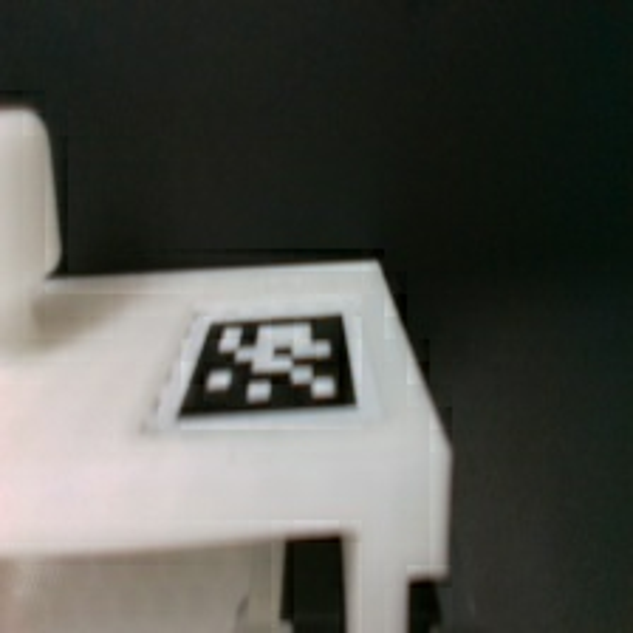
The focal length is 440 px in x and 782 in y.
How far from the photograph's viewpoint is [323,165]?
0.08 m

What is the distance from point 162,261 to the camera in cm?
8.6

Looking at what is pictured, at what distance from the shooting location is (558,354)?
9.1 cm

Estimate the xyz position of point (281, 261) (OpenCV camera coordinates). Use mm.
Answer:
(-8, -6, 87)

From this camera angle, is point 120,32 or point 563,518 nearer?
point 120,32

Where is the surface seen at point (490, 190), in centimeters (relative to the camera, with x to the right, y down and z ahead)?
(3.2, -1.3, 8.5)

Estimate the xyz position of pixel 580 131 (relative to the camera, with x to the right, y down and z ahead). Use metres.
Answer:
(0.048, -0.019, 0.083)

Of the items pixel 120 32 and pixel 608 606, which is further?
pixel 608 606

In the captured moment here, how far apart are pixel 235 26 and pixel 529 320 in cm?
6.5

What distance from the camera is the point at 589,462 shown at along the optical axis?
96 millimetres

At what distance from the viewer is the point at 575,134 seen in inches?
3.28

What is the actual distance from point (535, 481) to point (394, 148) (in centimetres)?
5.2

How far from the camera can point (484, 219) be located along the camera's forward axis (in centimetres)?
8.6

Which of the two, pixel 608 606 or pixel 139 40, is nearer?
pixel 139 40

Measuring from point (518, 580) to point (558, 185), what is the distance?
0.164ft

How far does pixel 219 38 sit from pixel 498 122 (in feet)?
0.17

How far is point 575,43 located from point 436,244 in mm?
31

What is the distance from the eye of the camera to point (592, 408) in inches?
3.68

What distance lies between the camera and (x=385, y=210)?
8.5cm

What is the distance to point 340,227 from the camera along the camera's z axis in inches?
3.36

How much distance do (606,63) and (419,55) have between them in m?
0.03
